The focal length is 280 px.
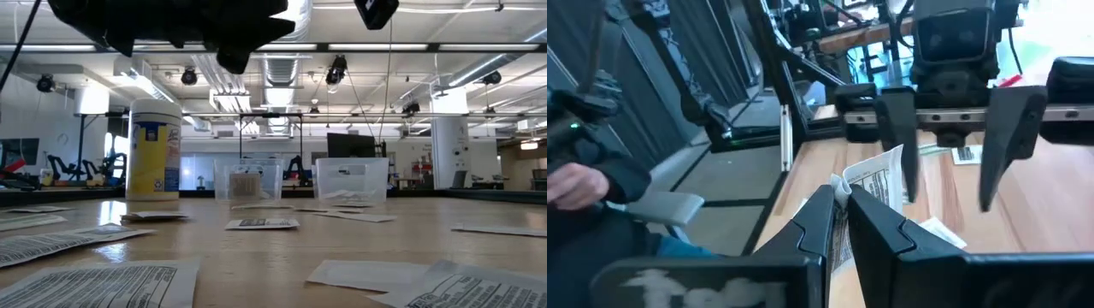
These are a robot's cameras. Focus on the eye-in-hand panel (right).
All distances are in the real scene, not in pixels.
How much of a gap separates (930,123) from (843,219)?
15.0 cm

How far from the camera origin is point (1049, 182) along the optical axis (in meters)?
0.395

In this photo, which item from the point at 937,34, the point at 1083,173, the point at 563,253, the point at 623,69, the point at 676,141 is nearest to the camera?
the point at 937,34

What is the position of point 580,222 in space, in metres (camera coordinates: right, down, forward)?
(-0.503, 0.150, 0.579)

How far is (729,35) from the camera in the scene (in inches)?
136.37

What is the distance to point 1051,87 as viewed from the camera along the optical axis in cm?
17.7

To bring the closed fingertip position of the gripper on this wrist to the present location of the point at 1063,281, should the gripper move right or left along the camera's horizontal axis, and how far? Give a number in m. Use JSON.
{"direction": "right", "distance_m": 0.020}

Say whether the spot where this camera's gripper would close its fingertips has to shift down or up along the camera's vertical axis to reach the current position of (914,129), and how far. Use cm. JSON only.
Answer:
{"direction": "up", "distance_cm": 3.4}

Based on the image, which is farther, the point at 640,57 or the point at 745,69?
the point at 745,69

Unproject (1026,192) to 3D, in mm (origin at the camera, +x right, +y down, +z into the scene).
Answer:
(297, 57, 392)

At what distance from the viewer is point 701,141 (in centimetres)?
313.6

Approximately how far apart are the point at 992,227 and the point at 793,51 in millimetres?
461

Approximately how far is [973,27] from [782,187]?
0.448 m

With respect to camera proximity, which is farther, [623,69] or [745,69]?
[745,69]

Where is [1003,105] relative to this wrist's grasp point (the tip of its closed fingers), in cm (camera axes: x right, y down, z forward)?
(10.3, -4.7, 6.0)

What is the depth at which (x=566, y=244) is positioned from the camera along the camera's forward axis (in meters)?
0.547

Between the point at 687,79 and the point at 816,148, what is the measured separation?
1.044ft

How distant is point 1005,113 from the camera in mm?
168

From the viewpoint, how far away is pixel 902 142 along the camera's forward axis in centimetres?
18.9

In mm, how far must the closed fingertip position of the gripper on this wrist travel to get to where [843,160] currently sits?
471

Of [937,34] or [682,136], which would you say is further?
[682,136]

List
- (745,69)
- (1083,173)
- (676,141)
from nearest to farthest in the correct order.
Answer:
(1083,173), (676,141), (745,69)

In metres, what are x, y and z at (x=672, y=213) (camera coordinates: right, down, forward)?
(-0.362, 0.149, 0.680)

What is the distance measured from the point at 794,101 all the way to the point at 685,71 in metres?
0.236

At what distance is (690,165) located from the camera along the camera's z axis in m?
2.723

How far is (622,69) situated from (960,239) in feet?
9.854

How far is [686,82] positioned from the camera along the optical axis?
23.32 inches
